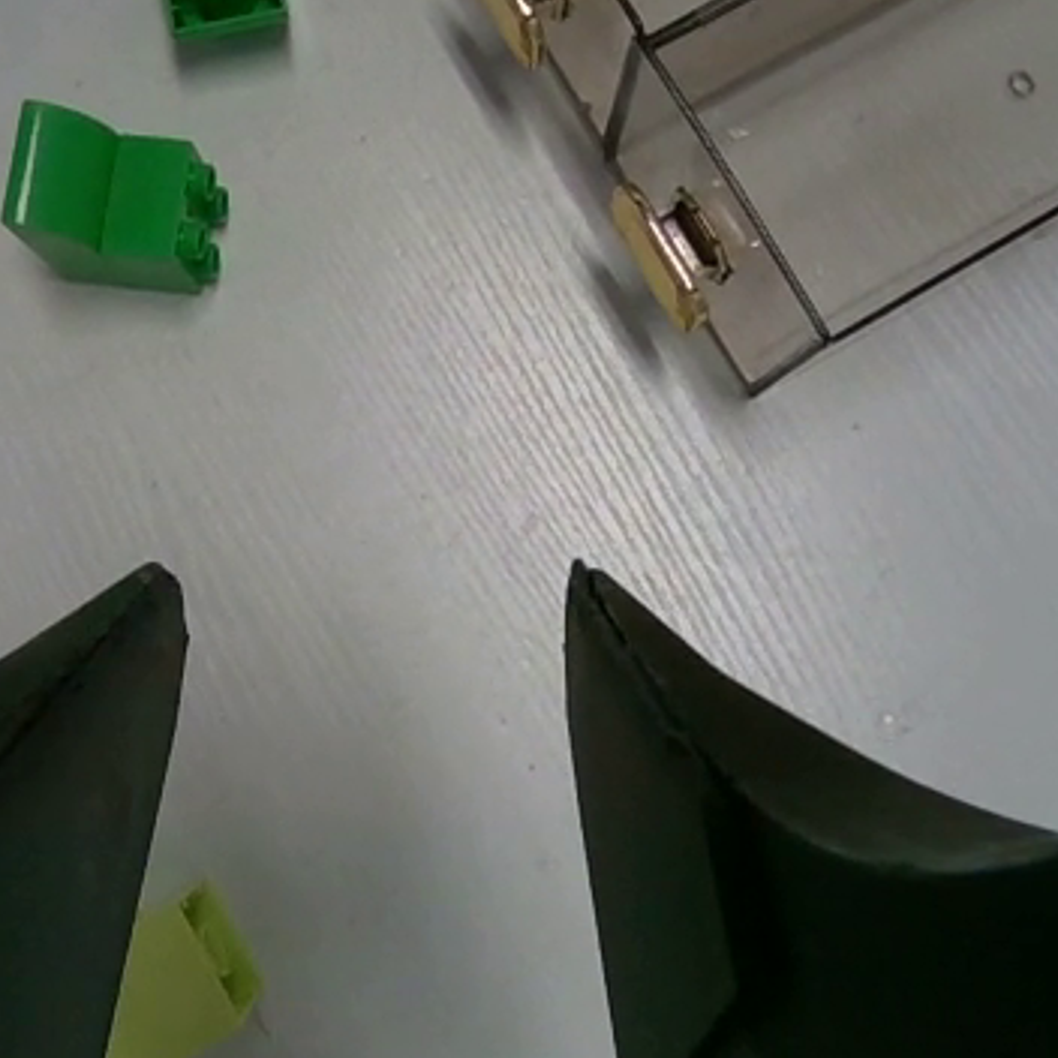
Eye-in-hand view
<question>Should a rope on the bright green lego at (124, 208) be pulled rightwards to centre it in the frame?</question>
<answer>yes</answer>
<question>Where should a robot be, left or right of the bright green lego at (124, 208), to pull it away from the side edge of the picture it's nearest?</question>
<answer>right</answer>
